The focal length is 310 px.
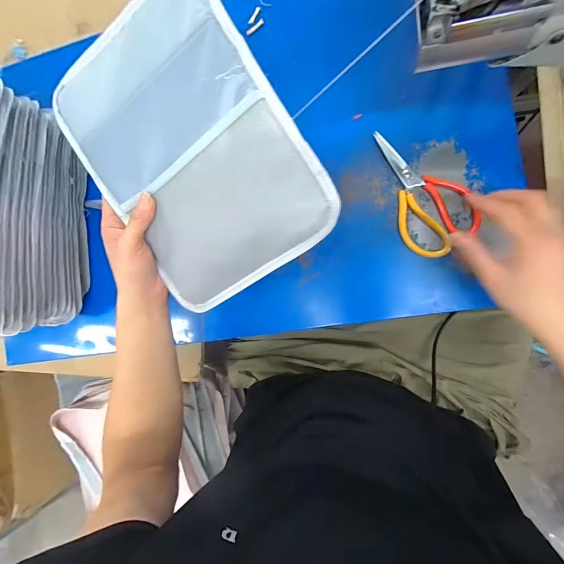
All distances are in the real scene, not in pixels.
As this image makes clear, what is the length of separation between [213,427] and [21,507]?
62.4cm

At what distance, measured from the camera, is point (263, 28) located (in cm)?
47.2

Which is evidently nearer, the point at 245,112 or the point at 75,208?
the point at 245,112

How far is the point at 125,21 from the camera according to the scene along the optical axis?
1.075 ft

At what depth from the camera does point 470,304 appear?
0.43 metres

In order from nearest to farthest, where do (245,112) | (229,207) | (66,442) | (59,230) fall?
(245,112) < (229,207) < (59,230) < (66,442)

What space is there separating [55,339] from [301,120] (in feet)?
2.10

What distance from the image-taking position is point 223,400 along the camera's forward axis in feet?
2.17

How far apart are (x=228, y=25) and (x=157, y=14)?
83 millimetres

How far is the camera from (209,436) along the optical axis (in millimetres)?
644

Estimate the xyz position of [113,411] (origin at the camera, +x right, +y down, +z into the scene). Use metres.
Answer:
(-0.198, 0.152, 0.382)

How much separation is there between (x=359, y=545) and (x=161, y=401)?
0.27 meters

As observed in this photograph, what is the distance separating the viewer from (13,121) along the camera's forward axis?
15.94 inches

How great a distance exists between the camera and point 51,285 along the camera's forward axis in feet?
1.60

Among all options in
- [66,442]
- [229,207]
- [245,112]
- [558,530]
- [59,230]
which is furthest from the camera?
[558,530]

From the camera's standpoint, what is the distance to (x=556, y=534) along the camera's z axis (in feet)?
2.72

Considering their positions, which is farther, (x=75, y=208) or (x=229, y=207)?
(x=75, y=208)

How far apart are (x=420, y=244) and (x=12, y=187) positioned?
1.838 feet

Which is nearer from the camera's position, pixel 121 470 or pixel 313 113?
pixel 121 470

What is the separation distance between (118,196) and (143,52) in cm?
15.5

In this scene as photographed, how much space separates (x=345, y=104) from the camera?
1.429ft

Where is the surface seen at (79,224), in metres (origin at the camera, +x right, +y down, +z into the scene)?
(-0.343, -0.098, 0.539)

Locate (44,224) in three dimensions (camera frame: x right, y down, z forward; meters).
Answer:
(-0.350, -0.085, 0.470)
